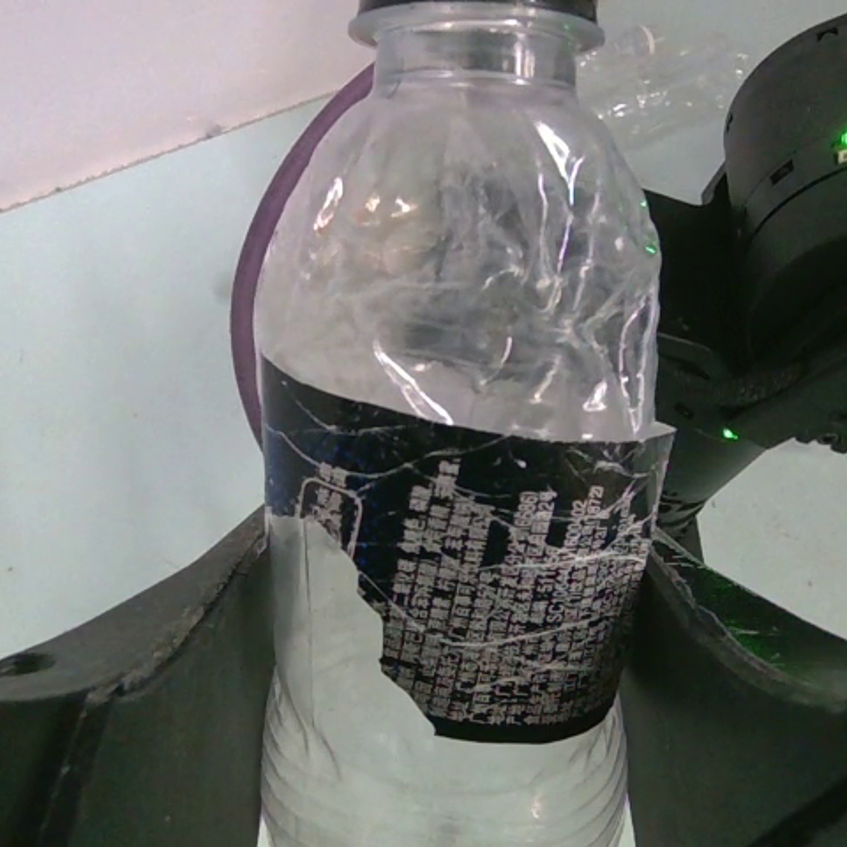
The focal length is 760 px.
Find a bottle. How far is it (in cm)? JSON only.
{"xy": [459, 299], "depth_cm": 8.5}
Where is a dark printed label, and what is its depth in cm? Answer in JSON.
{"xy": [491, 524], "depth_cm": 8.7}
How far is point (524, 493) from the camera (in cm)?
8.7
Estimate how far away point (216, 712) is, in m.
0.088
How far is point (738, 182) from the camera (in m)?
0.173
